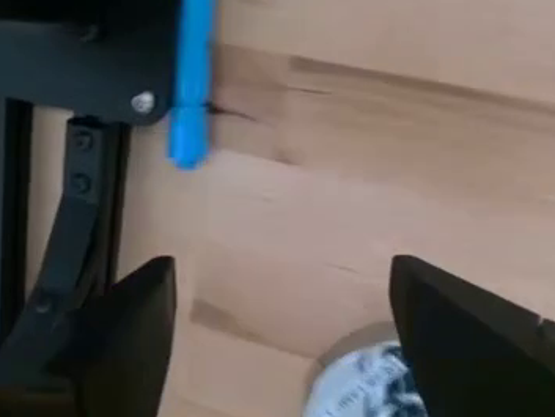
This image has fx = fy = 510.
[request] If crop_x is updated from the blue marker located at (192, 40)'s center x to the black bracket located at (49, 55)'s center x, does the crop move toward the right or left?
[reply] Left
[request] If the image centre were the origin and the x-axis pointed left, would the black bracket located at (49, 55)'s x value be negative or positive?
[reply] Positive
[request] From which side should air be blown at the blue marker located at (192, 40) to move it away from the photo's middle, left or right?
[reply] Right
